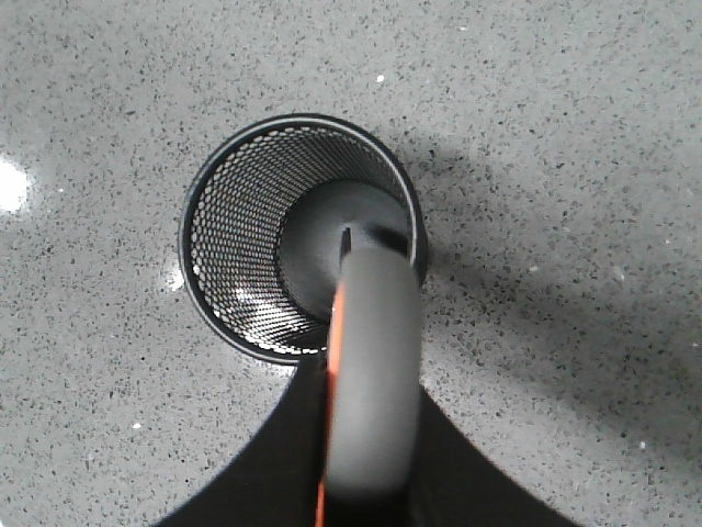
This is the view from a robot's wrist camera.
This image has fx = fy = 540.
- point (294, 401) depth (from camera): 3.6 inches
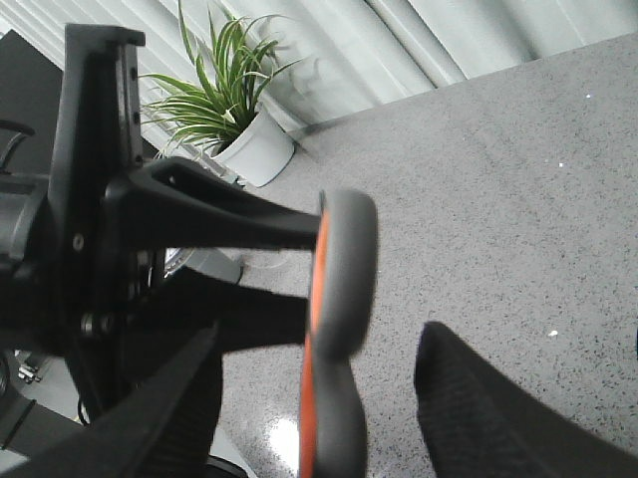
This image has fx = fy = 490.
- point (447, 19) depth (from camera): 27.7 inches
